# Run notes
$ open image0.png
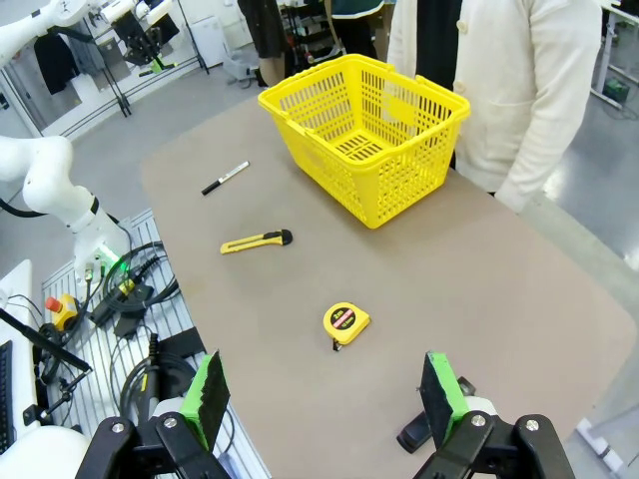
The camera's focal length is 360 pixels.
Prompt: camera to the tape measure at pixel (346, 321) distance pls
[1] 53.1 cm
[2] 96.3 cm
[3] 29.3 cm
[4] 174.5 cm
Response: 1

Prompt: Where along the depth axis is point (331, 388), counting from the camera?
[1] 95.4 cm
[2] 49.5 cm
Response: 2

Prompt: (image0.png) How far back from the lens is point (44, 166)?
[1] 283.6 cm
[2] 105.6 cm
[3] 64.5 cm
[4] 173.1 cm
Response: 3

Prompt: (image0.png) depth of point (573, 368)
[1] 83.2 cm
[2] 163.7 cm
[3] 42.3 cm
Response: 3

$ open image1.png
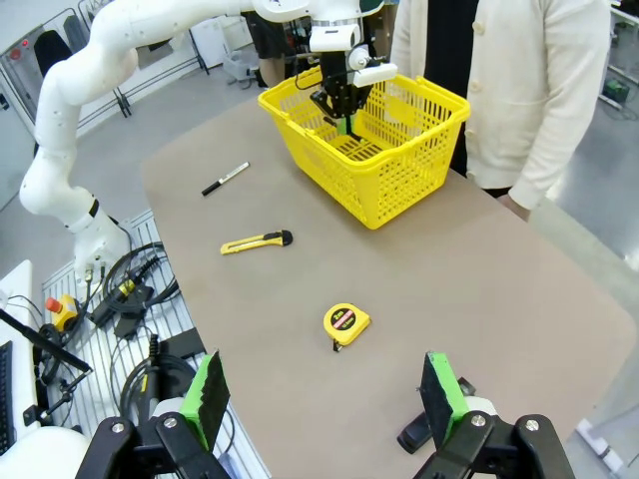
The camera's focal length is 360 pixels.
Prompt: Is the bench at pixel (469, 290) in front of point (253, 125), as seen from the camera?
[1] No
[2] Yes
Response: 2

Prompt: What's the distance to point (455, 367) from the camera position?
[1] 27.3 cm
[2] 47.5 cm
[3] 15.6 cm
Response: 2

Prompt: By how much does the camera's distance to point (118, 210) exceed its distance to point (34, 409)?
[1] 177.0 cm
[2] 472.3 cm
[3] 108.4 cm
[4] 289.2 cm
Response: 1

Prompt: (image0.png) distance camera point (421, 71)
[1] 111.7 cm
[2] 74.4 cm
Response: 2

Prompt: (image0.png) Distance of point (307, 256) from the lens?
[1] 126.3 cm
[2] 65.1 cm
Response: 2

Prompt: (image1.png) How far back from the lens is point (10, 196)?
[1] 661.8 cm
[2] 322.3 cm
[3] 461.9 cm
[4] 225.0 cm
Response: 2

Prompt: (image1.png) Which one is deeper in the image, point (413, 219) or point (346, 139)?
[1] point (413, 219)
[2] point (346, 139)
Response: 2

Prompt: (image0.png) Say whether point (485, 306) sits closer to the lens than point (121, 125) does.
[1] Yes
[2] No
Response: 1

